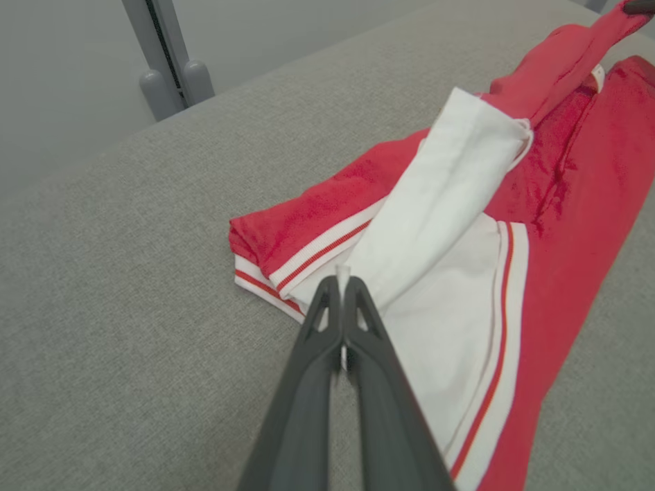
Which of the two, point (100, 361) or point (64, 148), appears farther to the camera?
point (64, 148)

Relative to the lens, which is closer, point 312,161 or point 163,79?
point 312,161

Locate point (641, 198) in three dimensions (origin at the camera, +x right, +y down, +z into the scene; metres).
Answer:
(0.240, -0.037, 0.236)

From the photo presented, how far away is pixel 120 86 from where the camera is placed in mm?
514

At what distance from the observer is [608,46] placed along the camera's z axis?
27.8 cm

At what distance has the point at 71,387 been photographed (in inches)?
6.74

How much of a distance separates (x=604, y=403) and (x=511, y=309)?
7.7cm

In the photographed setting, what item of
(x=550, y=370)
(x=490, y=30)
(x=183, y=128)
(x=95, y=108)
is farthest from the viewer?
(x=95, y=108)

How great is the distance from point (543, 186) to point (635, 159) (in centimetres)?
9.2

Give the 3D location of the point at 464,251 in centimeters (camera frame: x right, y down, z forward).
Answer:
(8.5, 0.4, 20.4)

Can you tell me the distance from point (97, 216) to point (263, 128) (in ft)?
0.449

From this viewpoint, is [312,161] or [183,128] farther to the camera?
[183,128]

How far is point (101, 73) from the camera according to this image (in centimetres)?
48.7

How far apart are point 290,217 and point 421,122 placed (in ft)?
0.513

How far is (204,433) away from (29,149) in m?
0.534

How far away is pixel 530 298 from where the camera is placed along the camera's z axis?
19.0cm

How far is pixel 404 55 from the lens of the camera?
35.5 cm

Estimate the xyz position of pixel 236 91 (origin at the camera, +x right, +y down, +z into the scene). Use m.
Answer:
(-0.087, -0.146, 0.330)

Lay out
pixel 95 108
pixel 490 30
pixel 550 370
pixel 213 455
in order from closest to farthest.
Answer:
pixel 213 455, pixel 550 370, pixel 490 30, pixel 95 108

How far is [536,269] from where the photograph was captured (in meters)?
0.199

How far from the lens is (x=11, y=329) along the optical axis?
190mm

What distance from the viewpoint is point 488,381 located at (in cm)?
16.4

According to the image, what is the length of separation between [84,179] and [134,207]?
0.201ft
